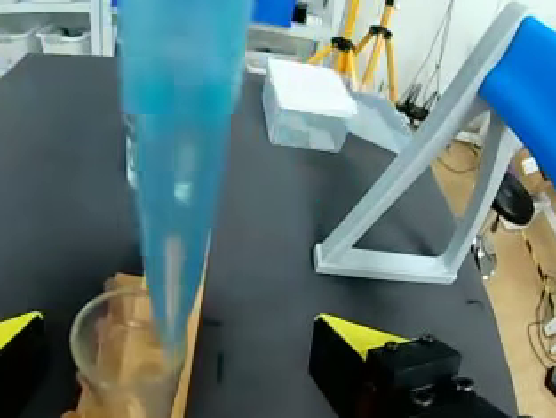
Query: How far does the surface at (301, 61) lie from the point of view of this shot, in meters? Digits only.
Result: 2.042
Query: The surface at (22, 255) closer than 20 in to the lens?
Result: Yes.
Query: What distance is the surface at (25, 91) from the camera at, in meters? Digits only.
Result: 0.448
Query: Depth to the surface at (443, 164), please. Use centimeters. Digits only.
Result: 216.5
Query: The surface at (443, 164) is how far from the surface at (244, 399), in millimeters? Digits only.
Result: 2225
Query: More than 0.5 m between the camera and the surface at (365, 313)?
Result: No.
